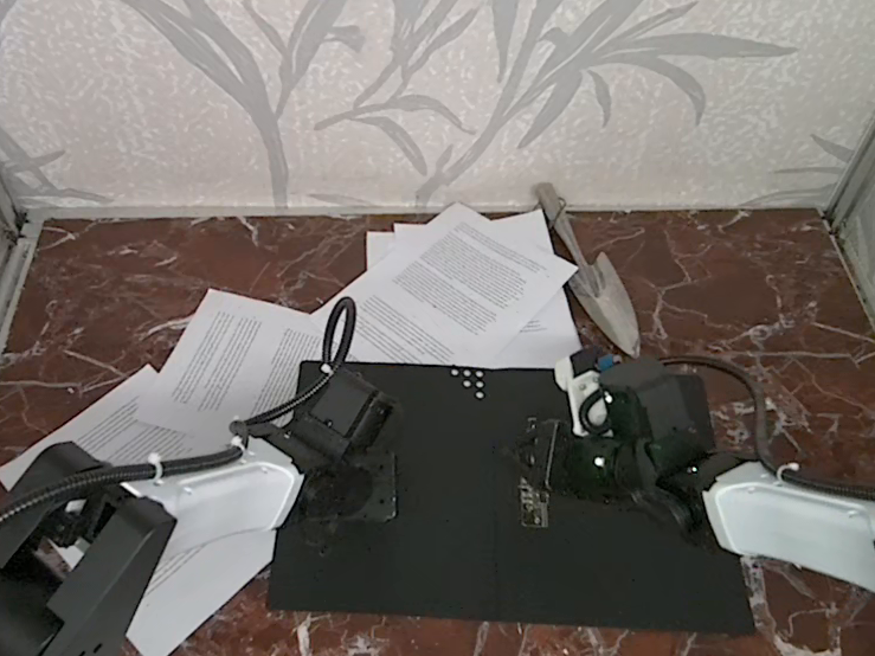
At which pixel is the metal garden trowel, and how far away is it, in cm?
(594, 277), 116.1 cm
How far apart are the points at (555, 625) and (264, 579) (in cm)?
30.0
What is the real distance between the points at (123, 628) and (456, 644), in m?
0.450
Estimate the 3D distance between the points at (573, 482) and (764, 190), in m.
0.664
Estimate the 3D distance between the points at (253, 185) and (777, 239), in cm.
74.0
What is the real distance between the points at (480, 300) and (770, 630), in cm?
49.8
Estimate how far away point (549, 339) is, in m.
1.101
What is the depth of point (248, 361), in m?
1.082
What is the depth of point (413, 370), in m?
1.067
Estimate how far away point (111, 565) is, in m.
0.480
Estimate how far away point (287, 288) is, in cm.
115.6
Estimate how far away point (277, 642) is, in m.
0.864
